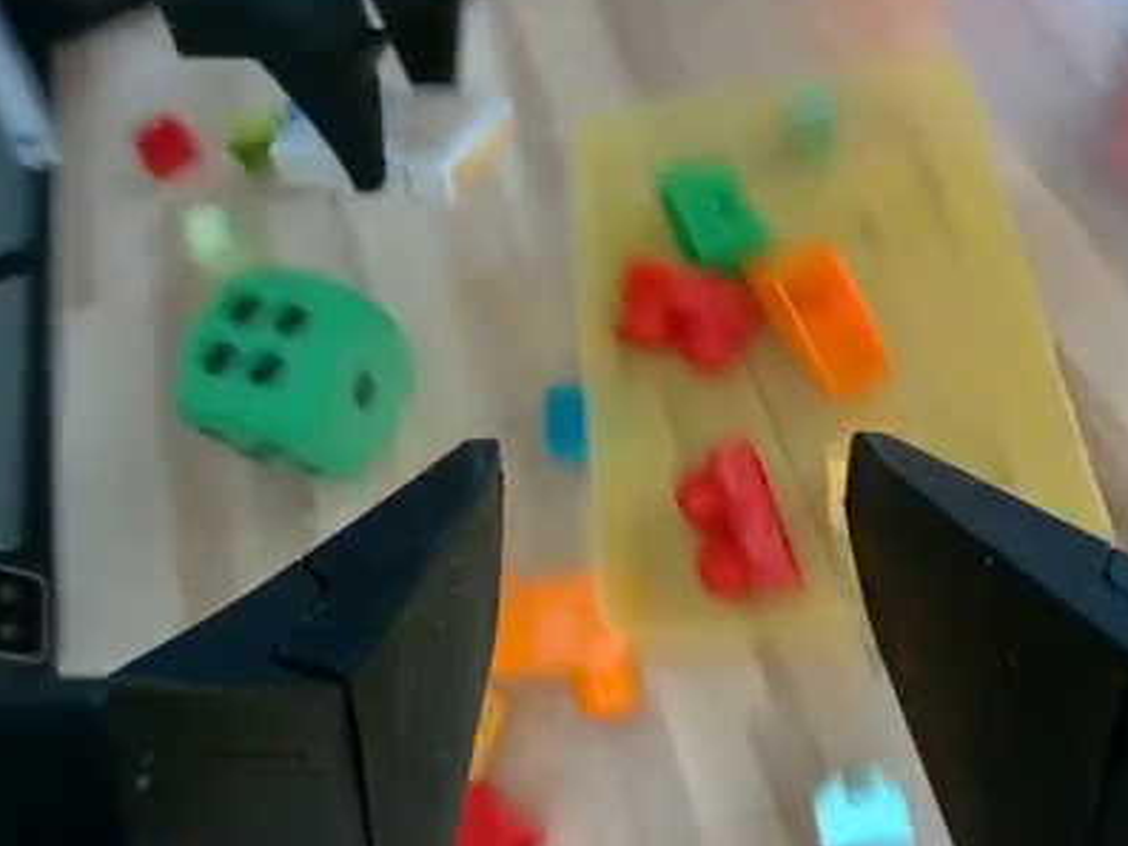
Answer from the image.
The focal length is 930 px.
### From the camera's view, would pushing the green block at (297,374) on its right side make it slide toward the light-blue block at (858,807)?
No.

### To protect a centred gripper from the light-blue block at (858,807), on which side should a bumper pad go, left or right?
Right.

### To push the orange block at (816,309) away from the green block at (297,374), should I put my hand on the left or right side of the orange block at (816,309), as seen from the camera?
Left.

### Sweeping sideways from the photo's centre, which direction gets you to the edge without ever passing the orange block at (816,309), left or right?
Left.

